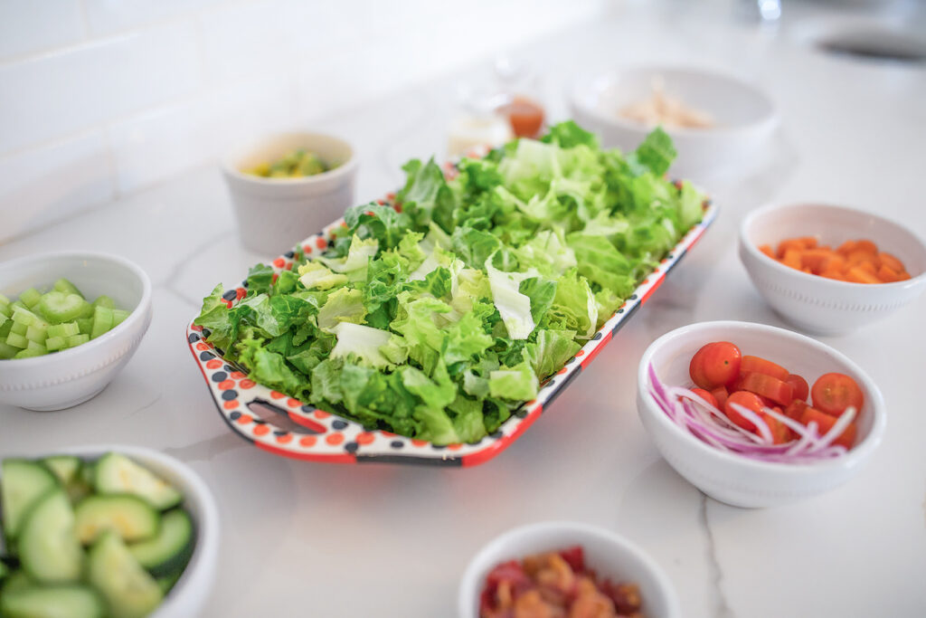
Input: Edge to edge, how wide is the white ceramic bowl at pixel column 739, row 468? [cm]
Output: Close to 14.2 cm.
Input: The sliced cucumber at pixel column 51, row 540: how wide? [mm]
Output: About 28 mm, judging by the image.
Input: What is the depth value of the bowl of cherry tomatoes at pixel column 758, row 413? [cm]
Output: About 62.7 cm.
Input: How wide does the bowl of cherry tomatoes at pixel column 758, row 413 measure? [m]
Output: Something like 0.148 m.
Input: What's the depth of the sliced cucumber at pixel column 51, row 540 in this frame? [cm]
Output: It's 51.1 cm away.
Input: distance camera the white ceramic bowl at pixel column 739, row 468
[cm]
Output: 58.3 cm from the camera.
